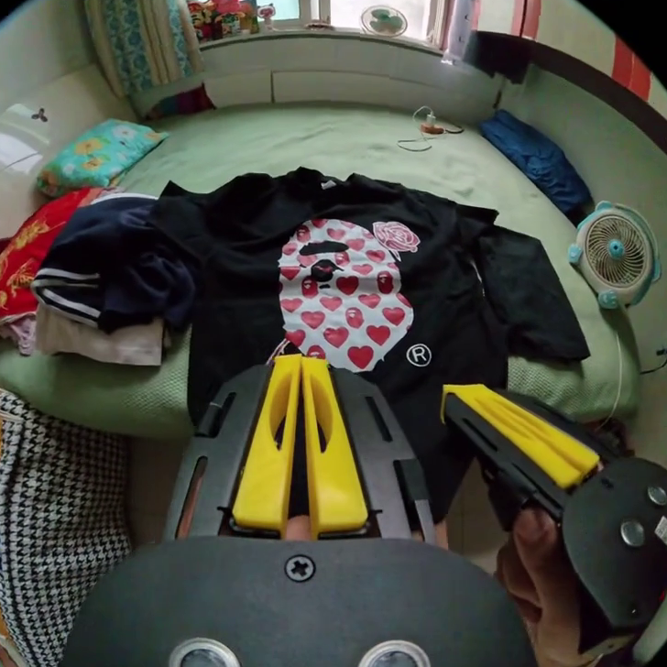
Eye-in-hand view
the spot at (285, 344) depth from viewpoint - 390 mm
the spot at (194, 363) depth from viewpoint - 368 mm
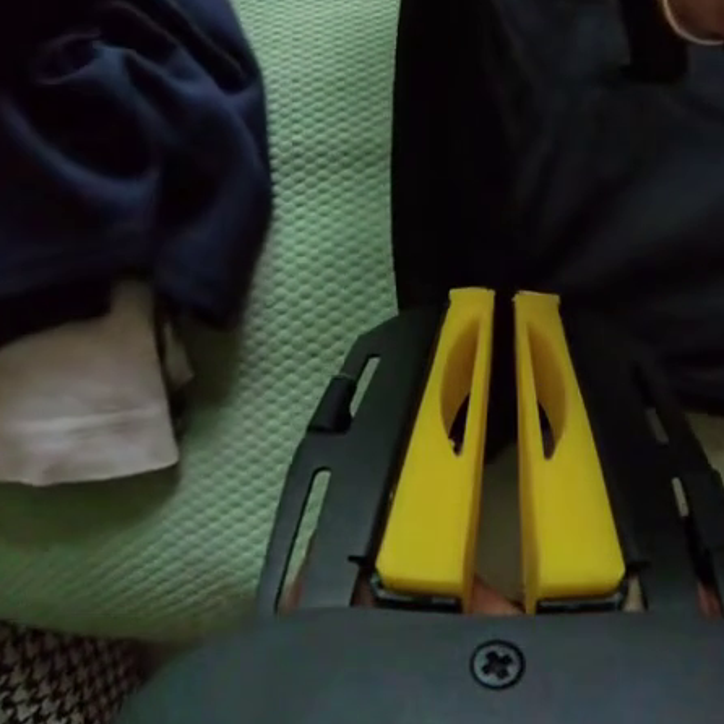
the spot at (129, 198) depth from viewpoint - 168 mm
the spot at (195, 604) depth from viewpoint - 221 mm
